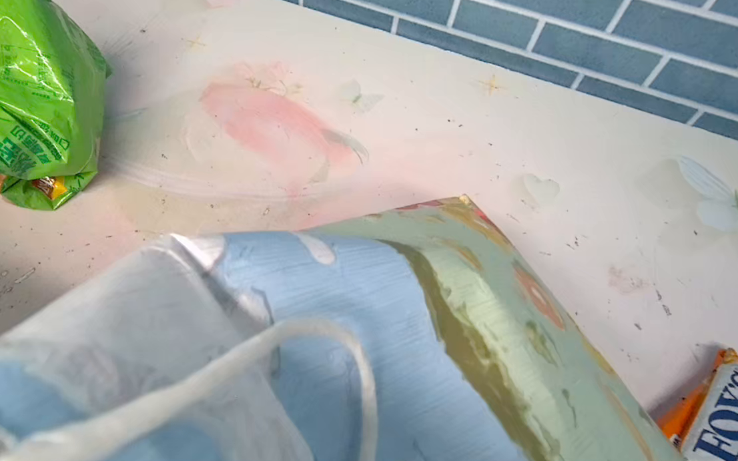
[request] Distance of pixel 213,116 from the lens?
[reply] Approx. 43.7 centimeters.
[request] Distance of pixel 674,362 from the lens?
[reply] Approx. 37.7 centimeters.
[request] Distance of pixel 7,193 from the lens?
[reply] Approx. 31.5 centimeters.
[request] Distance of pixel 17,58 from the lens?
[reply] Approx. 29.4 centimeters.
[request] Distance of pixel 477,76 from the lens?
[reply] Approx. 53.0 centimeters.
